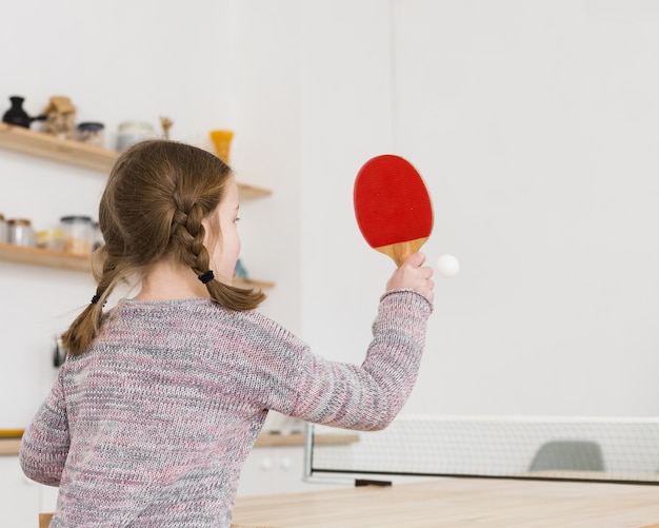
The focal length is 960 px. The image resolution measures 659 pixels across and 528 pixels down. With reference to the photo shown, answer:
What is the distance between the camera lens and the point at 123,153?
1.49 meters

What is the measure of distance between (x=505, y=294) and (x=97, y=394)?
3598mm

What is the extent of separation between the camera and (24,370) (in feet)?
13.1

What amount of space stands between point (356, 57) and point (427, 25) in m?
0.46

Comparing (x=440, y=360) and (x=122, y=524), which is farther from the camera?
(x=440, y=360)

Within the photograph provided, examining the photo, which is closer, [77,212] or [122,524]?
[122,524]

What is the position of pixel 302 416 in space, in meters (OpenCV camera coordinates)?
(-0.04, 0.22, 1.35)

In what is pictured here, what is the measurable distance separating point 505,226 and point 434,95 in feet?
2.82

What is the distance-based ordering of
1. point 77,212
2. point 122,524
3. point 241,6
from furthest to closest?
point 241,6 → point 77,212 → point 122,524

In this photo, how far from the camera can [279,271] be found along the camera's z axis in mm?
4758

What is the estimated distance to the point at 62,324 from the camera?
13.7ft

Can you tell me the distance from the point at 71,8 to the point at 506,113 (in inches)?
85.9

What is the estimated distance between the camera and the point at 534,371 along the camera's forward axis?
464cm

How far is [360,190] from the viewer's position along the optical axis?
5.48ft

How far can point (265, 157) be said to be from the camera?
4.88 meters

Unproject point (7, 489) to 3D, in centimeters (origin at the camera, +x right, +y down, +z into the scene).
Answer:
(-112, 78, 333)

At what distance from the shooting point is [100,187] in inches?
174

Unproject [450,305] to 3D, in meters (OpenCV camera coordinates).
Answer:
(0.62, 0.21, 4.95)

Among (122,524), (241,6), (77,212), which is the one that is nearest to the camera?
(122,524)

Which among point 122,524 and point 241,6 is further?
point 241,6

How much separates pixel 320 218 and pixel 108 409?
3.47 meters

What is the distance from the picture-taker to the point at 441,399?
4.96m

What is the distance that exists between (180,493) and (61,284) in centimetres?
302
